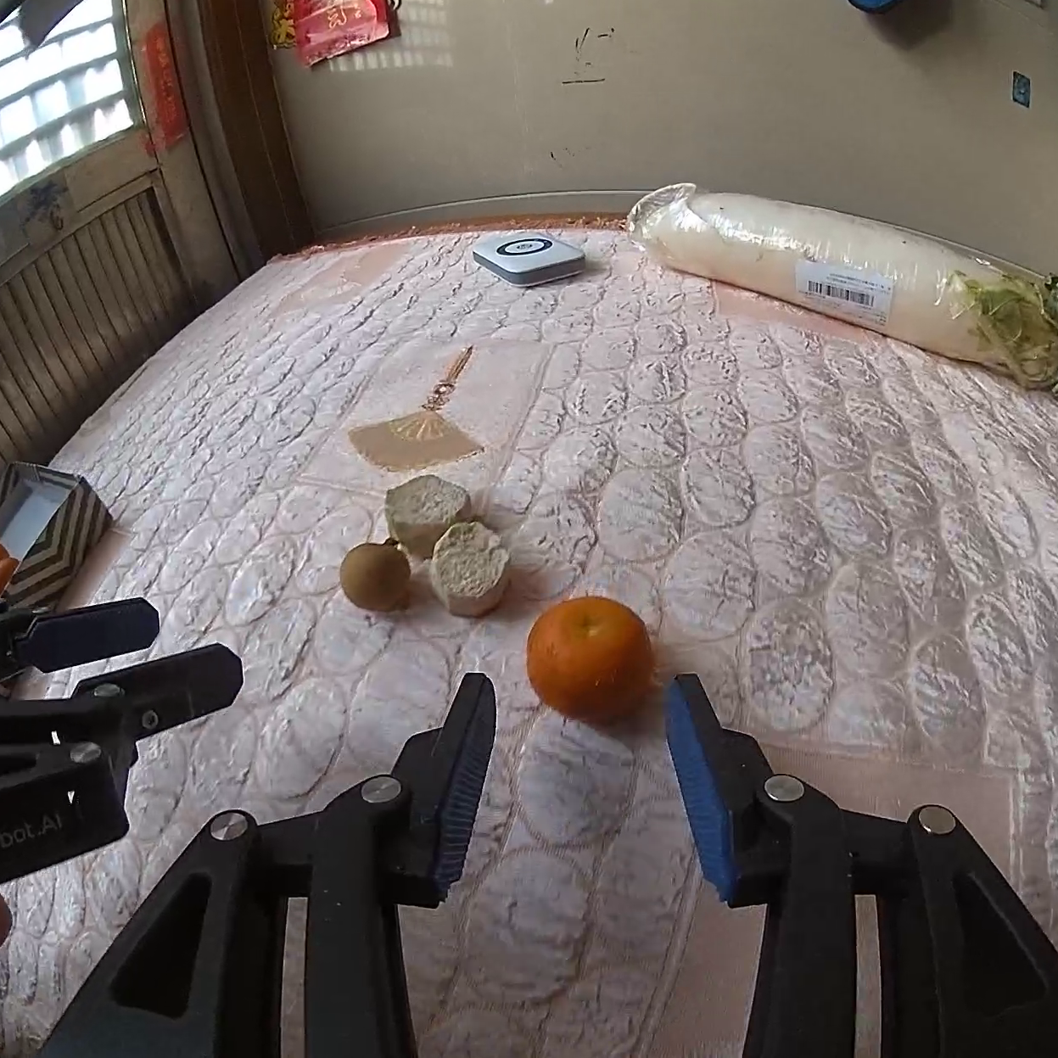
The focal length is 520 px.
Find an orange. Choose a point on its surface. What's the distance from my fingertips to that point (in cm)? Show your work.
Where the fingertips would meet: at (575, 702), depth ~ 12.9 cm
Orange: at (589, 650), depth ~ 12.8 cm
Forward = object depth - fingertip depth = 12.8 - 12.9 = -0.1 cm
Right of the fingertips ~ 0.3 cm
Down from the fingertips ~ -1.4 cm
Total distance = sqrt(forward**2 + right**2 + down**2) = sqrt((-0.1)**2 + 0.3**2 + (-1.4)**2) = 1.4 cm
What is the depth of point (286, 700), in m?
0.151
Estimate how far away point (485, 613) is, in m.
0.168
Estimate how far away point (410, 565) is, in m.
0.182
